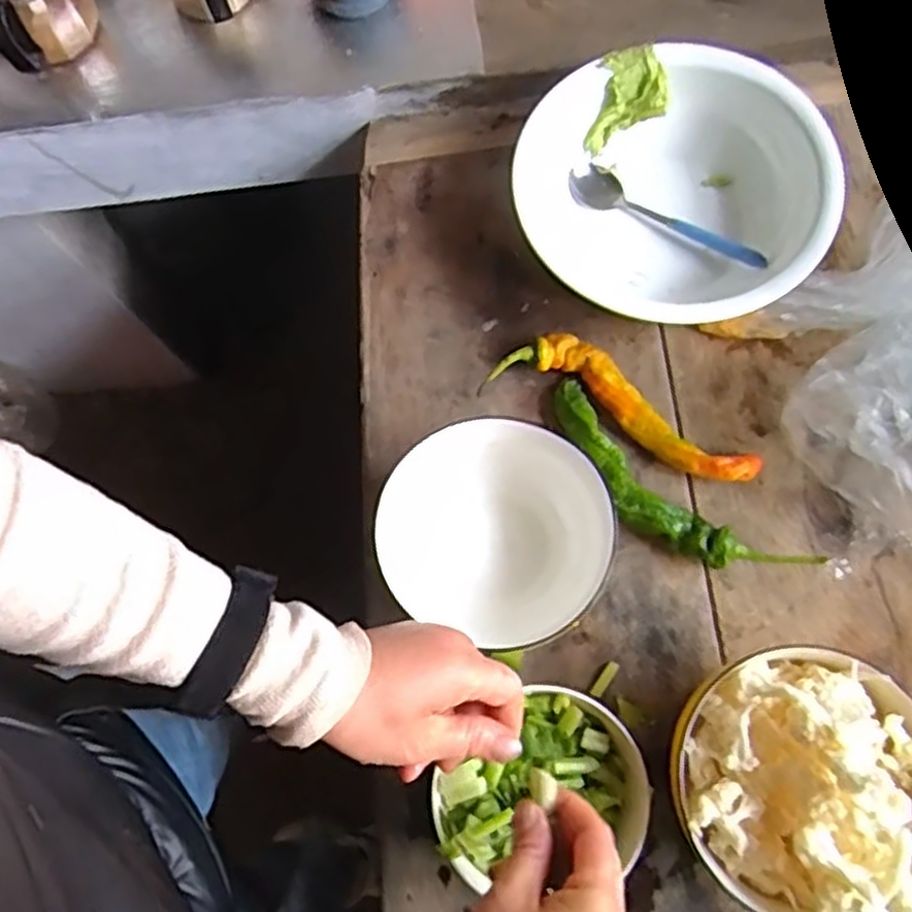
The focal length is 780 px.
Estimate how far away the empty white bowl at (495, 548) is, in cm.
53.8
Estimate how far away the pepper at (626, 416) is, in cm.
58.6
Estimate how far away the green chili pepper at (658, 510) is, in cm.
56.3
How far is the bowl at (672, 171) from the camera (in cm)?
60.6
